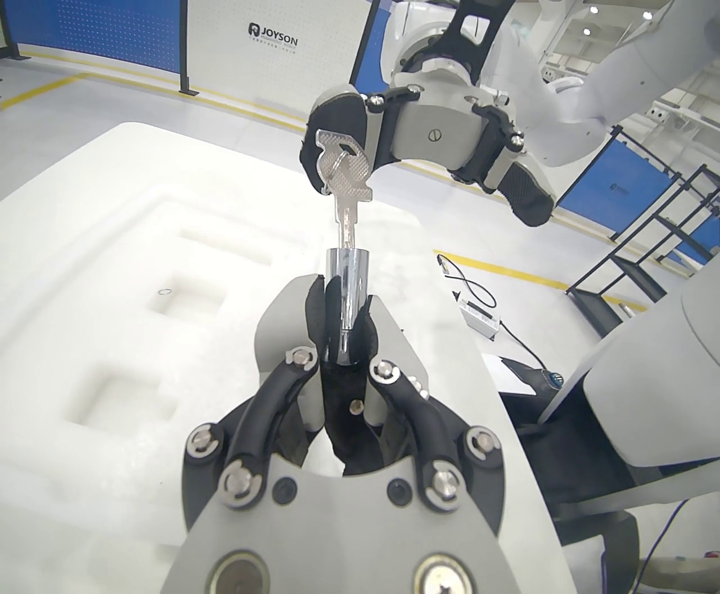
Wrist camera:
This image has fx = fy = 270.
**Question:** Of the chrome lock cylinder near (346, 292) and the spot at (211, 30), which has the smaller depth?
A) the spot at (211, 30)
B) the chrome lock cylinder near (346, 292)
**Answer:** B

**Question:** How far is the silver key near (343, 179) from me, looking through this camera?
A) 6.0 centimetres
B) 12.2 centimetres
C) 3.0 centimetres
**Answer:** B

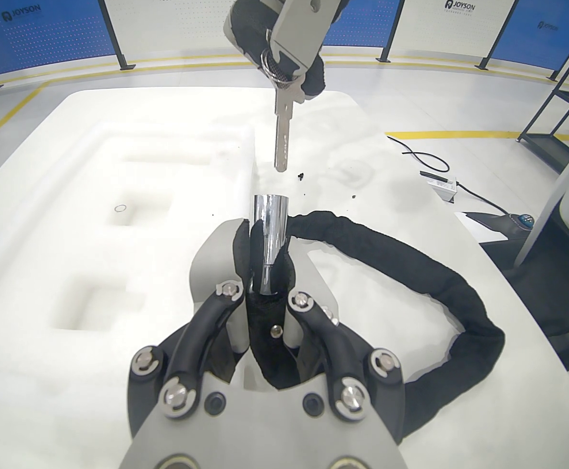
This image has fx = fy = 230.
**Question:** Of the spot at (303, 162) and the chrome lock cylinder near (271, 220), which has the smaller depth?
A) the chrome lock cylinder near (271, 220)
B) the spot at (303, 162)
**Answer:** A

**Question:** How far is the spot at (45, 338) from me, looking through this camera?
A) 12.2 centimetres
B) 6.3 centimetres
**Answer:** A

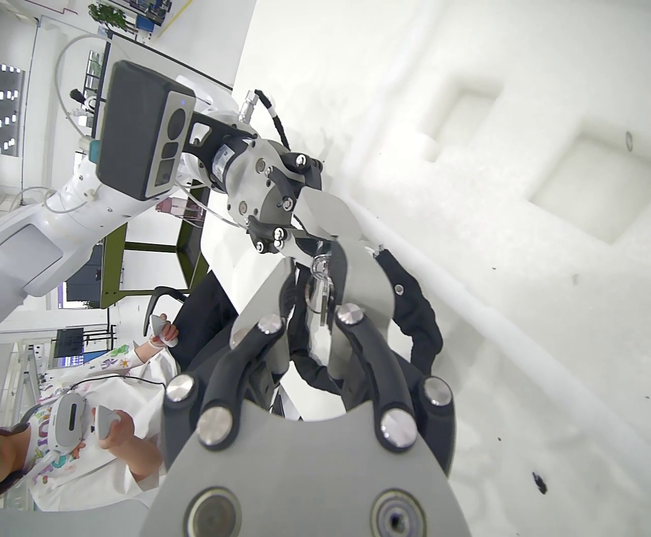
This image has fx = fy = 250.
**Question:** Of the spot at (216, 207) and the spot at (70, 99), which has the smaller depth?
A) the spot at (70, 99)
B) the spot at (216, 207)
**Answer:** B

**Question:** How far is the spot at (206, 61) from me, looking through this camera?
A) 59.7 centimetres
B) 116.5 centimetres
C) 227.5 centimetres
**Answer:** C

